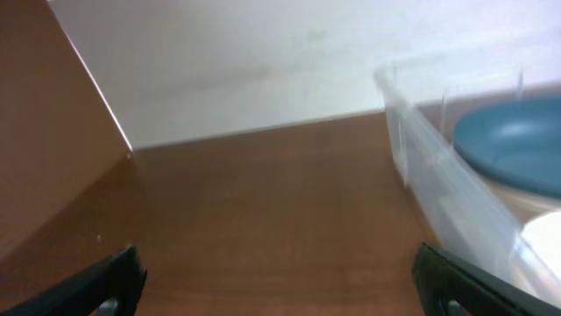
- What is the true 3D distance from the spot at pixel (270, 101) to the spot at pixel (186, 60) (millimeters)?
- It comes to 202 millimeters.
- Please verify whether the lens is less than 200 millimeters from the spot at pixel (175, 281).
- No.
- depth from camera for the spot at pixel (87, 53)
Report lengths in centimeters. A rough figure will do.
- Somewhere near 64 centimeters.
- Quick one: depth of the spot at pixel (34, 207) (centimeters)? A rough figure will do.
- The camera is 51 centimeters from the spot at pixel (34, 207).
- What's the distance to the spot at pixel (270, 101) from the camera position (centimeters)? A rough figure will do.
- Around 63 centimeters.
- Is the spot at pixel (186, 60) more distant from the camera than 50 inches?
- No.
